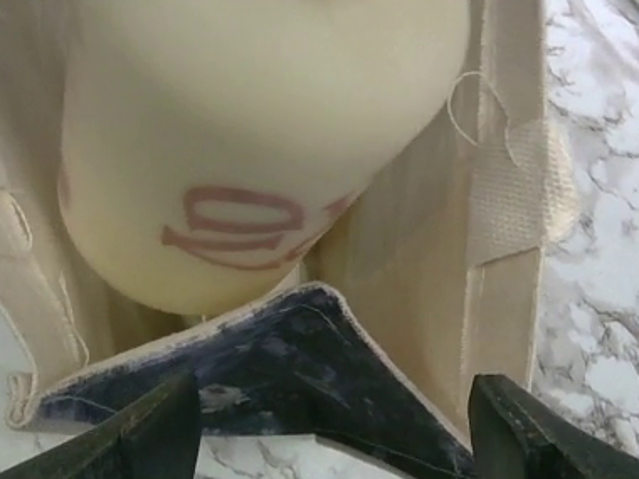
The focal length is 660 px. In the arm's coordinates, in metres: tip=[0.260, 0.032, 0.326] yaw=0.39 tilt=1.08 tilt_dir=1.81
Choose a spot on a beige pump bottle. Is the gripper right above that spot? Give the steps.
Beige pump bottle: at (253, 73)
Where the gripper would land: (222, 413)
Gap right in the image ≈ -0.024 m, ignoring height (the point only appears right of the landing spot because of the viewpoint)
Gap up in the image ≈ 0.049 m
Image right, in the arm's axes = (cos(yaw), sin(yaw)) = (cos(0.39), sin(0.39)) = (0.925, 0.380)
Image up, in the arm's axes = (-sin(yaw), cos(yaw)) = (-0.380, 0.925)
Move = gap right × image right + gap up × image up = -0.024 × (0.925, 0.380) + 0.049 × (-0.380, 0.925) = (-0.041, 0.036) m
Goal = tip + move = (0.260, 0.032) + (-0.041, 0.036) = (0.219, 0.068) m
Length of the move = √((-0.041)² + 0.036²) = 0.055 m
Lined up (within 0.02 m)? 0.055 ≥ 0.02, so no
